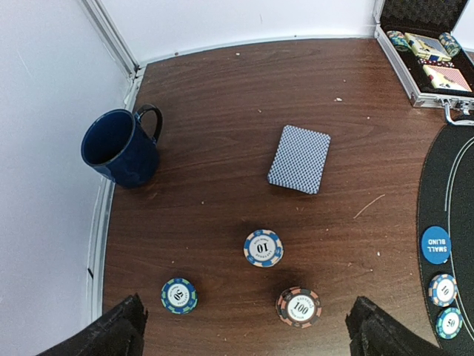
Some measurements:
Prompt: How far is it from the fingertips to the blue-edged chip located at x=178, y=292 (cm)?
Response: Around 19.2 cm to the blue-edged chip located at x=178, y=292.

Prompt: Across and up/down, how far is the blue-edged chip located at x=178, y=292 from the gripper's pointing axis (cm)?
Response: To center the blue-edged chip located at x=178, y=292 on the tool axis, the gripper moves 7.5 cm left and 12.9 cm down.

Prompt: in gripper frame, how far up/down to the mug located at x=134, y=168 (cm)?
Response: The up/down offset of the mug located at x=134, y=168 from the tool axis, in gripper coordinates, is 2.1 cm down.

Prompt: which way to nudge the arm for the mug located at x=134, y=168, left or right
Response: My answer: left.

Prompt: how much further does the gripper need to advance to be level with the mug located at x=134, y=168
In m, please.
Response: The mug located at x=134, y=168 is 0.226 m ahead.

